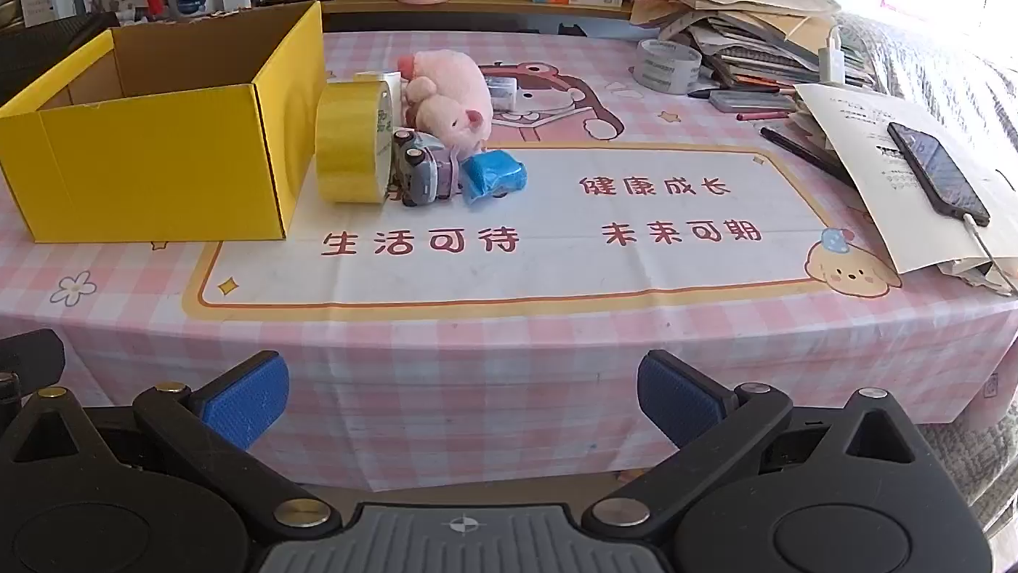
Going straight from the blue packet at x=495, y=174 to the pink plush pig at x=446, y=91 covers 0.086 m.
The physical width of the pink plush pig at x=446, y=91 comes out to 0.065 m.
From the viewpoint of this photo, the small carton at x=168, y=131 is 0.305 m away.
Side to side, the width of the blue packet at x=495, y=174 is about 0.050 m.
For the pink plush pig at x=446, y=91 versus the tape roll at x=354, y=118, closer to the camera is the tape roll.
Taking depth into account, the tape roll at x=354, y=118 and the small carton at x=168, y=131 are 0.125 m apart.
